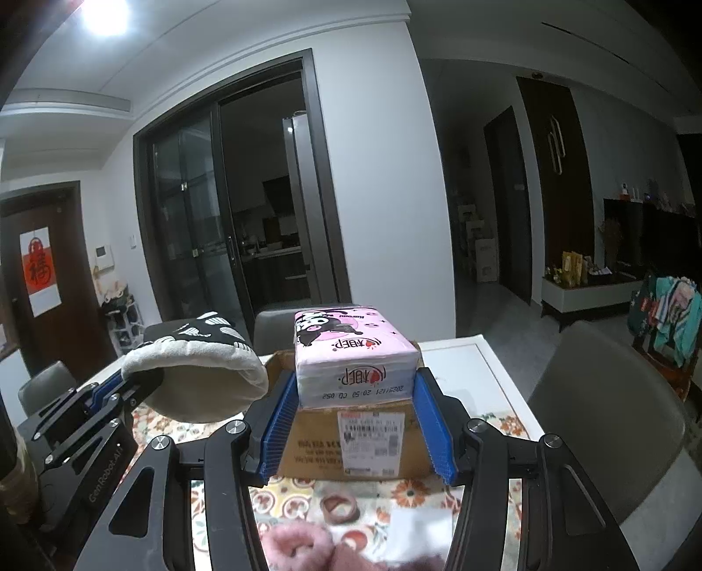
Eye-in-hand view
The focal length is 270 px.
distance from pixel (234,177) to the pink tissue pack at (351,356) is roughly 4.06 m
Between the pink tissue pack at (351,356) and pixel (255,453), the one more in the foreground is pixel (255,453).
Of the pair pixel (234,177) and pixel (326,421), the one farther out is pixel (234,177).
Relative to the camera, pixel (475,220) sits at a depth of 3.29 m.
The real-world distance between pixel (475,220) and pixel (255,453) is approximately 3.80 m.
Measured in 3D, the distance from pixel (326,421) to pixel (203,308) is 1.90 m.
